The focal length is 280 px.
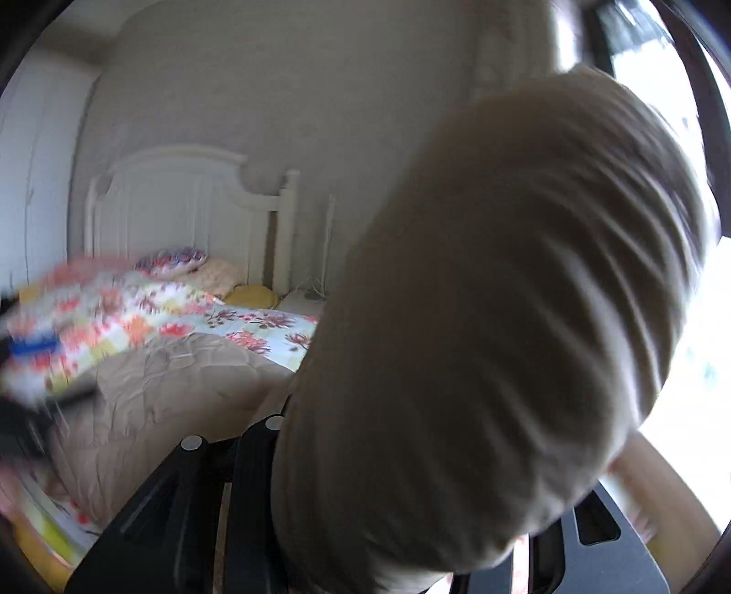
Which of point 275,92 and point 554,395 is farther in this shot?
point 275,92

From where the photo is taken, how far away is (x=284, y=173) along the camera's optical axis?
1170mm

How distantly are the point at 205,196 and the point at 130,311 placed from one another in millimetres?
1001

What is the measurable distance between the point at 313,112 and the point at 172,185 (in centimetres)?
81.6

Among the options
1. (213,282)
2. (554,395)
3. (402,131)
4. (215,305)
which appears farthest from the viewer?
(402,131)

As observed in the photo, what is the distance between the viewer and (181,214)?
1.17 m

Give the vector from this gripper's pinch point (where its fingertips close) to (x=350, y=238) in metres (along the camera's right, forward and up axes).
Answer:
(-0.077, 1.133, 0.325)

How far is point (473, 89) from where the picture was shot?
3.397 feet

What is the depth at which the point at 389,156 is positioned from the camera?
1164 millimetres

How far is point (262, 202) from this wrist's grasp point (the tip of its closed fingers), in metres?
1.25

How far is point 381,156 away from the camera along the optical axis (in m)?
1.17

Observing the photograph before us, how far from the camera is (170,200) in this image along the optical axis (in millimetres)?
1141

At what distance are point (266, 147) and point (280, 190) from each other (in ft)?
0.77

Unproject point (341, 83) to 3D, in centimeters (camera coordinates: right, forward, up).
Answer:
(-12.6, 105.5, 104.9)

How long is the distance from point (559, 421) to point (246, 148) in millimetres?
1466

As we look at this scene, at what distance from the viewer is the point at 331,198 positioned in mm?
1211

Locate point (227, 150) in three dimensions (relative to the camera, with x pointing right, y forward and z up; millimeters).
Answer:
(-691, 1121, 750)

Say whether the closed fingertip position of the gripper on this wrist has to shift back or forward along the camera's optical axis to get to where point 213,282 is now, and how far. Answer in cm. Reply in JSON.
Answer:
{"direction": "forward", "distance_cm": 85.3}

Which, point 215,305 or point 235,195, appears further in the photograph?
point 235,195

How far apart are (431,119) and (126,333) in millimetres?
1387

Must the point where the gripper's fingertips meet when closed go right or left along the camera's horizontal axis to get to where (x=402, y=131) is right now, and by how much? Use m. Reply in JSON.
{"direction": "right", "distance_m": 0.160}

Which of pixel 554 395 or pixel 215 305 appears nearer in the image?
pixel 554 395

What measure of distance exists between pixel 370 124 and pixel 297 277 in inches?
31.51

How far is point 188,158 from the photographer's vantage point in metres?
1.08

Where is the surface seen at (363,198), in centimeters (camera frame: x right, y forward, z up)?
(-1.8, 121.7, 47.0)

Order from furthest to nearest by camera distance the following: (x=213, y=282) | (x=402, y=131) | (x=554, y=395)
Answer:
1. (x=402, y=131)
2. (x=213, y=282)
3. (x=554, y=395)

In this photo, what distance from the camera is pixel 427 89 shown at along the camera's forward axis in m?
1.06
